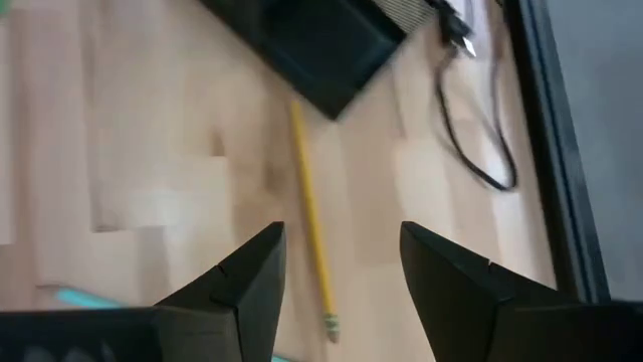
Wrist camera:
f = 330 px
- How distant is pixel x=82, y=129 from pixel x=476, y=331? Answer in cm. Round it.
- 25 centimeters
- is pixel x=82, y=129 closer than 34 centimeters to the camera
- yes
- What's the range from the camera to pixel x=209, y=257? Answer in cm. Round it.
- Pixel x=209, y=257 sits about 22 centimeters away.
